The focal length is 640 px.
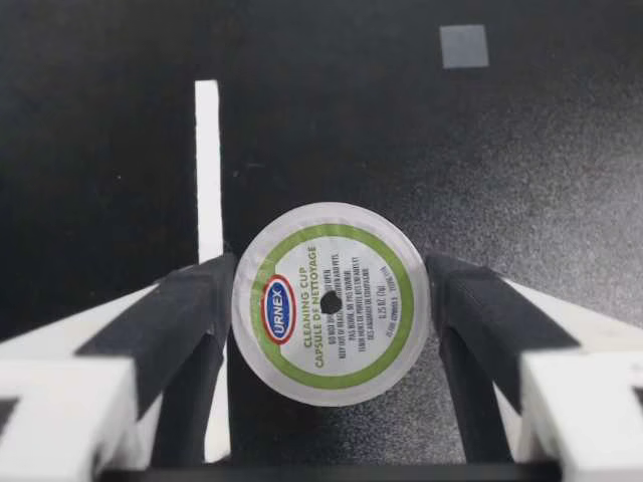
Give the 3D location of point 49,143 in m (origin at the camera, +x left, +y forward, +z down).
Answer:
(0.116, 0.254, -0.038)

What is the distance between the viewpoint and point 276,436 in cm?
23.7

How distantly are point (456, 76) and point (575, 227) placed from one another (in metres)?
0.08

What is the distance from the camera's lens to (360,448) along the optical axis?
237 millimetres

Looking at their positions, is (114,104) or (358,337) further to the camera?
(114,104)

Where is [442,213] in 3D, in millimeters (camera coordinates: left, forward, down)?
(-40, 255, -10)

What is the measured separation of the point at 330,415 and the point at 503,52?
6.45 inches

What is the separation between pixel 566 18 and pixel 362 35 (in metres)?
0.09

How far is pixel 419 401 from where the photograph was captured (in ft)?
0.79

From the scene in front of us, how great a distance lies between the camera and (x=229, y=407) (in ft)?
0.78

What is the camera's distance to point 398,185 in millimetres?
256

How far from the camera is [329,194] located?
25.5 cm

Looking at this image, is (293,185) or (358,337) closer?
(358,337)

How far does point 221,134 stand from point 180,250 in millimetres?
50

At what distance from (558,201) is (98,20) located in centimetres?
20.2

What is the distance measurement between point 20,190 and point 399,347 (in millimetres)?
188

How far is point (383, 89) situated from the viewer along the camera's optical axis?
26.3 cm

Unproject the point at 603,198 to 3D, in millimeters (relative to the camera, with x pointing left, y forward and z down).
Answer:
(-106, 259, -16)

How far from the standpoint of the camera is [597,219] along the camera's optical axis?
25.7 cm

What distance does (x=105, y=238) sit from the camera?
0.813ft
